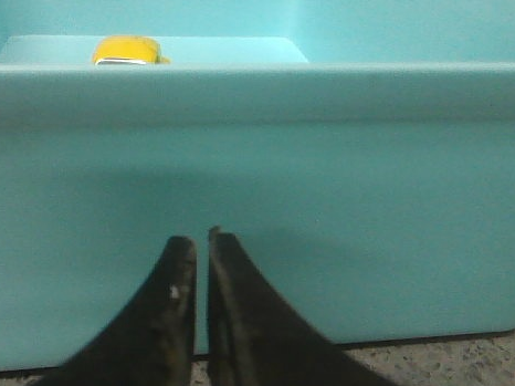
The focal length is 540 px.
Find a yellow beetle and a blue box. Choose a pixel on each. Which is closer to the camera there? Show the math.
Yellow beetle: pixel (115, 49), depth ~ 28.9 cm
Blue box: pixel (348, 112), depth ~ 12.6 cm
Compare the depths: 12.6 < 28.9
Closer: blue box
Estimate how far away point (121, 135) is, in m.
0.122
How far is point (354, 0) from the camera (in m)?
0.329
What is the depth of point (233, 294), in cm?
8.5
